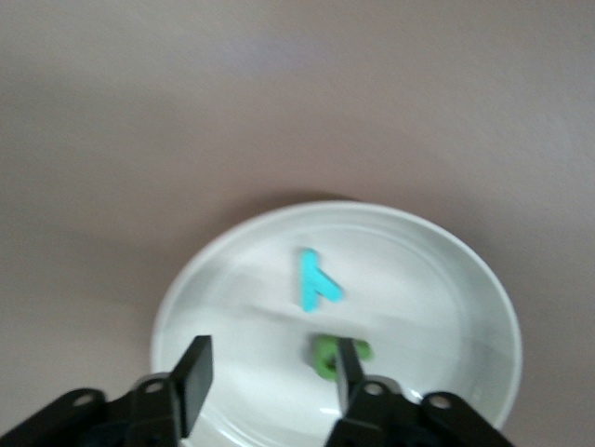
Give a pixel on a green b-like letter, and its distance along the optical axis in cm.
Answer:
(327, 358), 21.1 cm

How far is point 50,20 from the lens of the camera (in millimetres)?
171

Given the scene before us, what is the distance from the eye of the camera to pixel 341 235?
19.0cm

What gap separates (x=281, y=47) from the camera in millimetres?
173

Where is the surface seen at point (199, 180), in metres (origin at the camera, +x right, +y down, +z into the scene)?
(-0.054, -0.024, 0.192)

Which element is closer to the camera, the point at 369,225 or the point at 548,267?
the point at 369,225

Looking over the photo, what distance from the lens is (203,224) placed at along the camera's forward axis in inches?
7.85

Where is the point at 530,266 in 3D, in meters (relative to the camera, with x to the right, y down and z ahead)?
(0.132, 0.024, 0.204)

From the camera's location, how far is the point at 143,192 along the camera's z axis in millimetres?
195

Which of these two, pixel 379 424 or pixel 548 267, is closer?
pixel 379 424

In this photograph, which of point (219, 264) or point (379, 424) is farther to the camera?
point (219, 264)

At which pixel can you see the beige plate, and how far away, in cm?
[436, 298], 20.1 cm

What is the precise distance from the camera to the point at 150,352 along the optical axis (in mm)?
224

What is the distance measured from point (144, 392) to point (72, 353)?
5.90 inches

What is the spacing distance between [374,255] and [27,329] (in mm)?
216

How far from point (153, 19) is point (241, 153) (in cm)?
7.5

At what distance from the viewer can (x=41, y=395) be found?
23.5 centimetres

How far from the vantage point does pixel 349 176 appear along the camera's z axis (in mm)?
191

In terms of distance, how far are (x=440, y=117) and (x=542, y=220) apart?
8.2 centimetres
